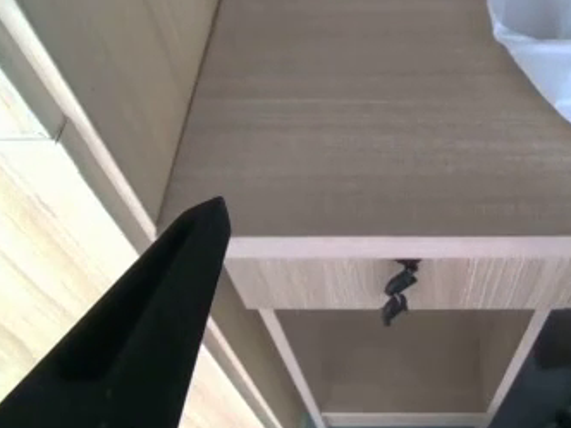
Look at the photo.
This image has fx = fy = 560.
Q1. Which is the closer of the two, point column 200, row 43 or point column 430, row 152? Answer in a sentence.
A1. Between point column 200, row 43 and point column 430, row 152, the lens is nearest to point column 430, row 152.

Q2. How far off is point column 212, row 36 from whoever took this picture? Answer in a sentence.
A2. The distance from the camera to point column 212, row 36 is 20.3 inches.

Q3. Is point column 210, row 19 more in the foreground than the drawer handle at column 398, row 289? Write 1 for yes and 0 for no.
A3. 0

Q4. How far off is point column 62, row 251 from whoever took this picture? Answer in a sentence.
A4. From the look of it, point column 62, row 251 is 15.8 inches from the camera.

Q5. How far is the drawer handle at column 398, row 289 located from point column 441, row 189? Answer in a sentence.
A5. The drawer handle at column 398, row 289 and point column 441, row 189 are 3.1 inches apart.

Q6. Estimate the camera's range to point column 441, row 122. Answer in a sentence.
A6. The range from the camera to point column 441, row 122 is 16.8 inches.

